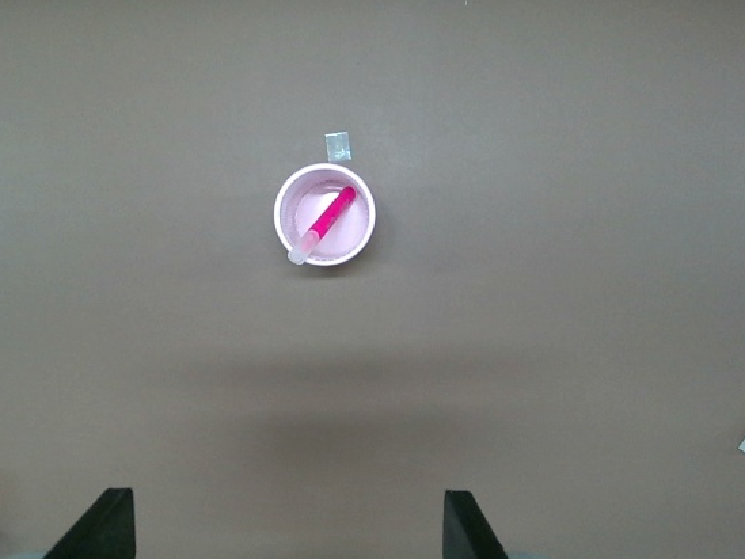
the small white scrap at (337, 140) vertical offset from gripper line, end-effector frame ... up: 197 mm
hand lateral shift for the small white scrap at (337, 140) ... right: 23 mm
in-hand camera vertical offset from the gripper axis to the pink marker ... up: 83 mm
tool tip to the small white scrap at (337, 140) along axis ... 402 mm
